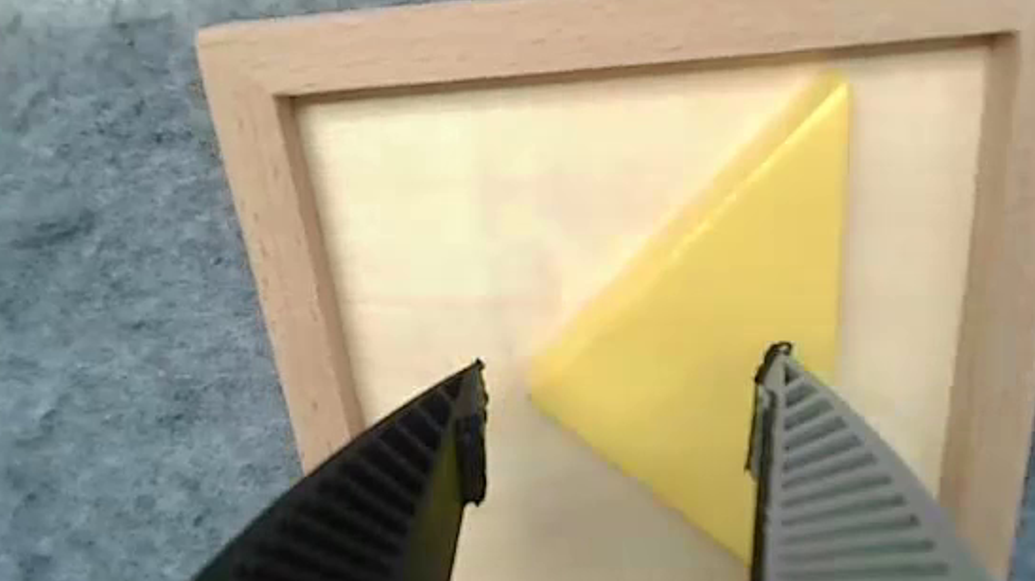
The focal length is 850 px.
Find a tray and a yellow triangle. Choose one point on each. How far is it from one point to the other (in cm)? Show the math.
Tray: at (250, 229), depth ~ 13.1 cm
Yellow triangle: at (721, 324), depth ~ 13.2 cm
Difference across the image ~ 7.4 cm
Depth difference = 13.2 - 13.1 = 0.1 cm
Distance = sqrt(difference across the image**2 + depth difference**2) = sqrt(7.4**2 + 0.1**2) = 7.4 cm
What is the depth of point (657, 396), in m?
0.138
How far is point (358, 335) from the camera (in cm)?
14.3
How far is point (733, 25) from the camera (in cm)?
11.5
